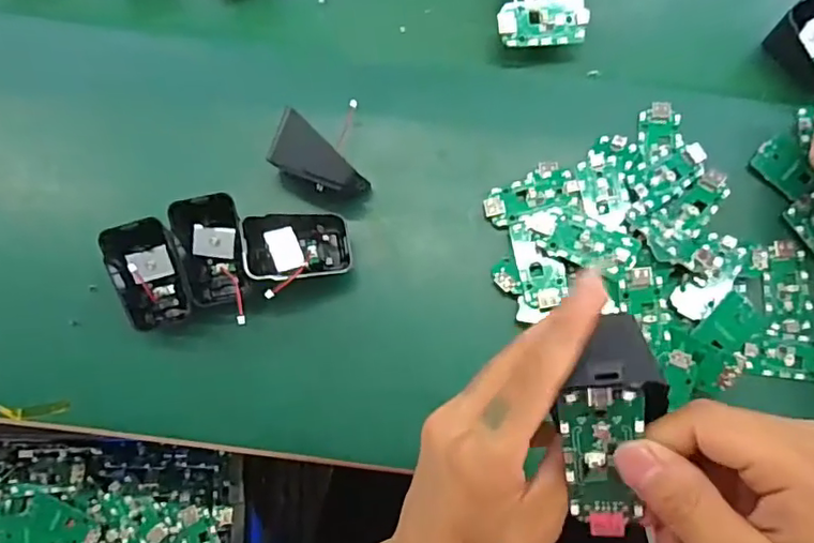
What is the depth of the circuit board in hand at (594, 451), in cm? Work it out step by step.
Edges: (603, 386), (603, 537)
Physical span ≈ 6.0 cm
Span in the image = 537 - 386 = 151 px
Focal length ≈ 610 px
Depth = focal length · physical span / span in the image = 610 · 6.0 / 151 = 24.2 cm
